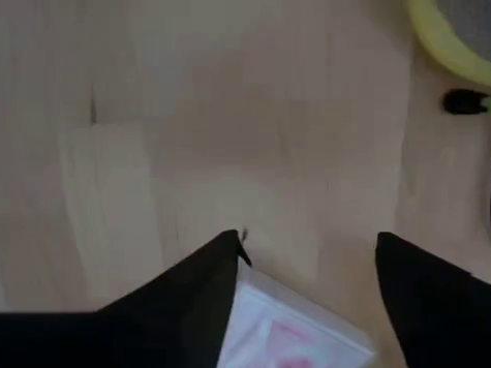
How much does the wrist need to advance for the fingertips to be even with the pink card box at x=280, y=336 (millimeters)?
Roughly 33 millimeters.
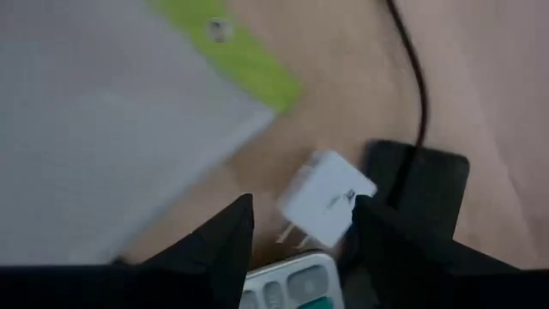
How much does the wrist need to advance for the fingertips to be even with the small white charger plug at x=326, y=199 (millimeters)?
Roughly 37 millimeters.
